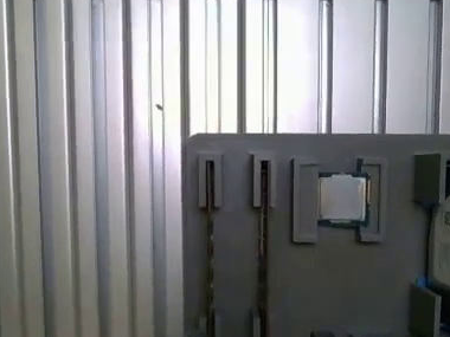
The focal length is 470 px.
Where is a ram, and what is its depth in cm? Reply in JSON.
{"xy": [263, 265], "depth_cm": 32.8}
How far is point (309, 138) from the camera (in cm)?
32.5
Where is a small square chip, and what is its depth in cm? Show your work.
Location: (344, 198)
Opposite edges: (341, 224), (343, 173)
Span in the image = sqrt((343 - 341)^2 + (224 - 173)^2) = 51 px
Real span ≈ 3.5 cm
Depth = focal length * real span / span in the image = 470 * 3.5 / 51 = 32.3 cm
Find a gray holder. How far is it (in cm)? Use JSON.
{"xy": [344, 306], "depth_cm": 33.6}
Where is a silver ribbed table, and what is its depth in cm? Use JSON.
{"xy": [60, 225], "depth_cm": 33.1}
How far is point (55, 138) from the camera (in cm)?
32.6
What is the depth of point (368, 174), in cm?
31.7
